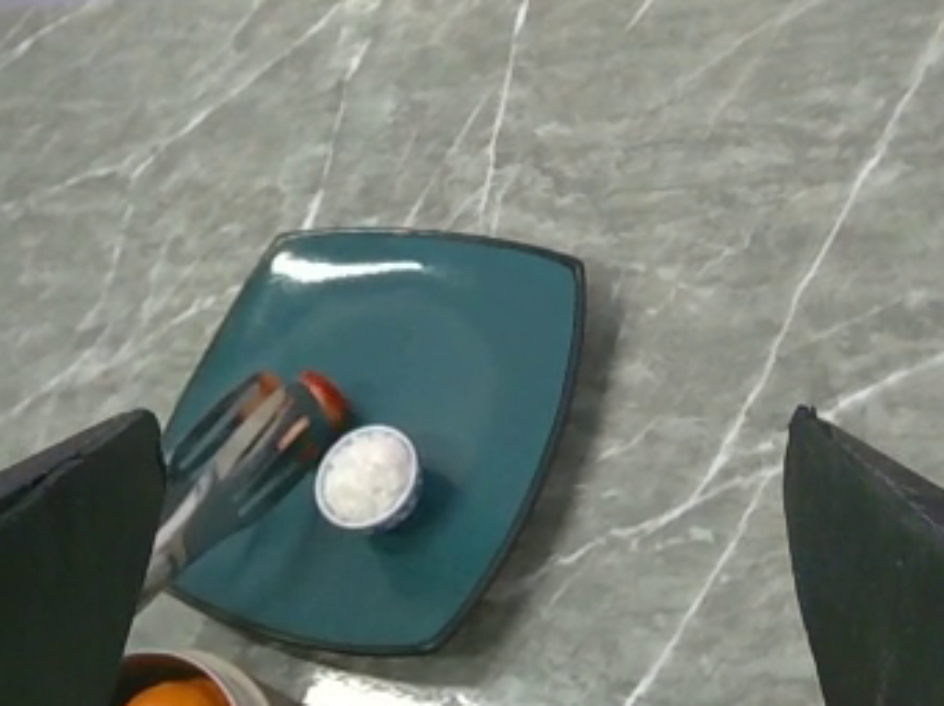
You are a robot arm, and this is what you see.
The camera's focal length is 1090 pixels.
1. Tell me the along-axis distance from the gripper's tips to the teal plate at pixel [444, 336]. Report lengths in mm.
206 mm more.
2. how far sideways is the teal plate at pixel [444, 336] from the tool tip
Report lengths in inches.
Best guess: 0.9 in to the left.
